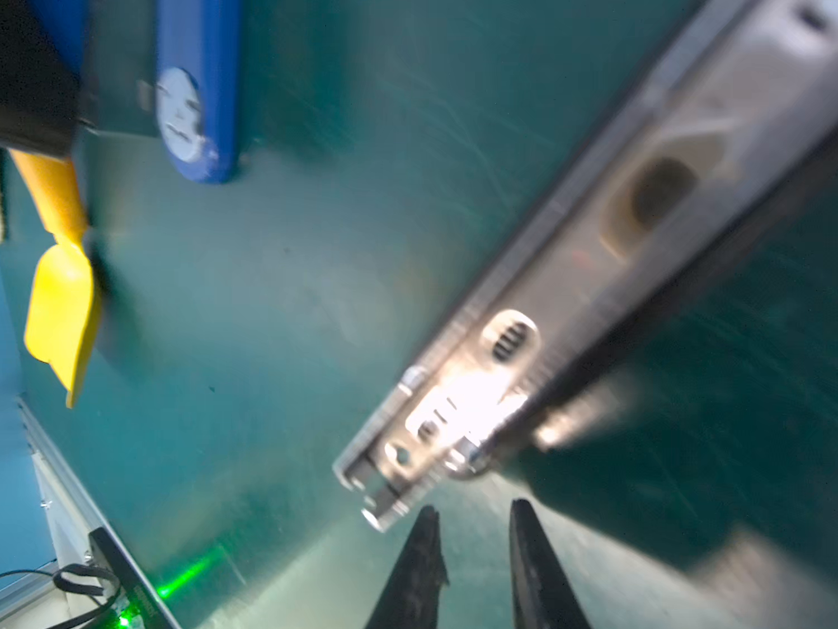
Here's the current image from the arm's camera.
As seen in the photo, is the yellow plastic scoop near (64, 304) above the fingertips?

yes

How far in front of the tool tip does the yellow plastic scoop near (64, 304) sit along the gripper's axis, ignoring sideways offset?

0.144 m

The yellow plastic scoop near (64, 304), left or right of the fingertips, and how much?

left 0.241 m

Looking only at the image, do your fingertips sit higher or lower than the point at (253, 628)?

higher

